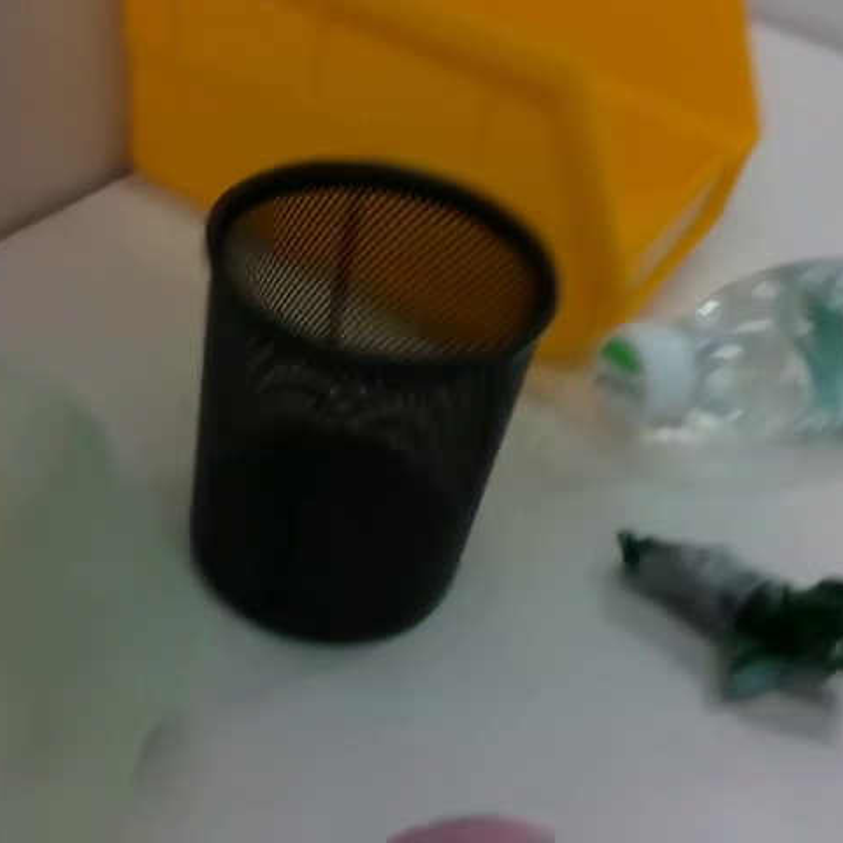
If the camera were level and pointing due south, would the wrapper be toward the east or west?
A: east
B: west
B

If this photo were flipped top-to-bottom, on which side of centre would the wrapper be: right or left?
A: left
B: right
B

